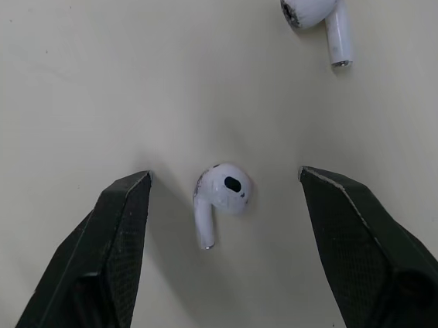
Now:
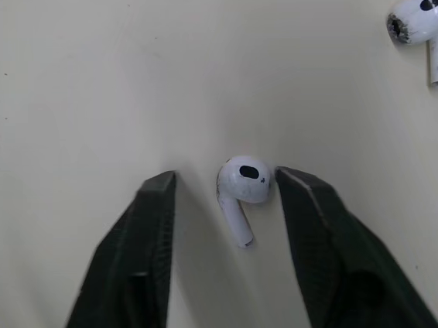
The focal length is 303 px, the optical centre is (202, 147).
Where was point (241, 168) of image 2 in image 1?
moved
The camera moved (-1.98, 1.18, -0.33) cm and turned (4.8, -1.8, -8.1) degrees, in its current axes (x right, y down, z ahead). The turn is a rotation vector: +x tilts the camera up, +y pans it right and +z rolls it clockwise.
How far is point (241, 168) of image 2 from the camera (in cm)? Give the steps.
Same point in image 1: it moved, so can't triangulate
Depth by eye ≈ 9.8 cm
